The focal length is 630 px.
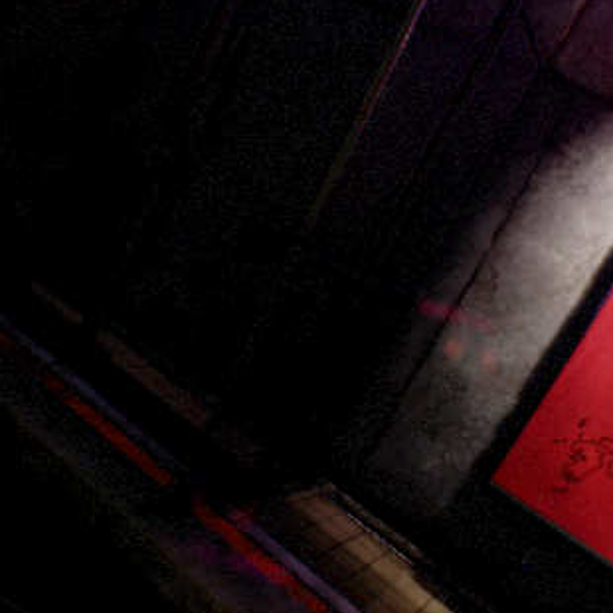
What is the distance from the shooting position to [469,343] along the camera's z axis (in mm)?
6548

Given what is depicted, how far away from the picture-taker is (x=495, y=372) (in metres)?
6.37

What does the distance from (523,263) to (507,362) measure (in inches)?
39.4

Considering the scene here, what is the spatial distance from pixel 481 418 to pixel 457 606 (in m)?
1.94

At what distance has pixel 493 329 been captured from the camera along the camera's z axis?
21.2 feet

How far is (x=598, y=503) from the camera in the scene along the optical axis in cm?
510

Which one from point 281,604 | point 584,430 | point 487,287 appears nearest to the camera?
point 281,604

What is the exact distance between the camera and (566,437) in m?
5.31

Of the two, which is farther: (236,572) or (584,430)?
(584,430)

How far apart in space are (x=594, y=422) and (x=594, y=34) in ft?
12.1

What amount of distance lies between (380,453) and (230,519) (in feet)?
6.65

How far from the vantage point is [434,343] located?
6.74 meters

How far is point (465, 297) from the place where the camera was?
664 centimetres

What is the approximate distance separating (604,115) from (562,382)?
2.62 metres

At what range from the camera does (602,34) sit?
6.26 meters

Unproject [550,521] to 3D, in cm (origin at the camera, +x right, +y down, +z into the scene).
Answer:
(220, 192, 527)

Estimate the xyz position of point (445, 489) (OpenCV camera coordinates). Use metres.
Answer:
(1.50, 1.96, 6.44)

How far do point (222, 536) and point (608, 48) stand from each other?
224 inches

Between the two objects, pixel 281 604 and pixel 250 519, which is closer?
pixel 281 604

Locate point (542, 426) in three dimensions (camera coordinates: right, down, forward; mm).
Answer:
(2128, 1076, 5421)

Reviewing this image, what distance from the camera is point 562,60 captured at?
6414 millimetres

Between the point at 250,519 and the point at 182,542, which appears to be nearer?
the point at 182,542

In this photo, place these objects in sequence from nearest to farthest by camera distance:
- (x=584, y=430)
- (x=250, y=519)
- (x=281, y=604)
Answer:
(x=281, y=604)
(x=584, y=430)
(x=250, y=519)
